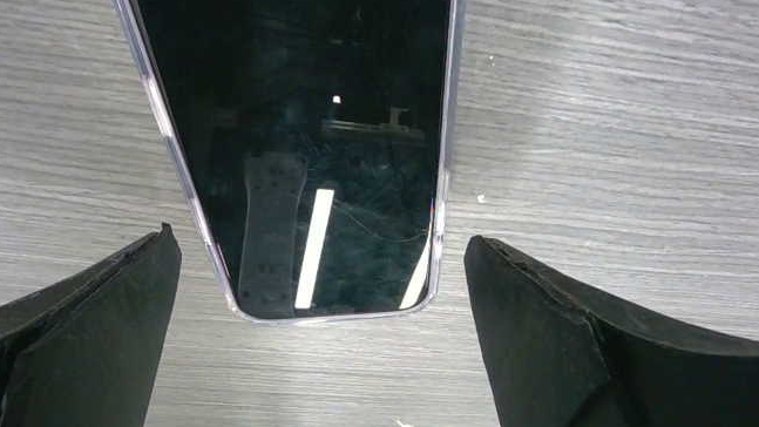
### Quick one: lateral offset from the jaws to the phone @ (x=296, y=97)? Tell me briefly.
7 mm left, approximately.

### The phone @ (x=296, y=97): how far in front of the fingers, along the direction the hand points? Tell me briefly.
About 15 mm.

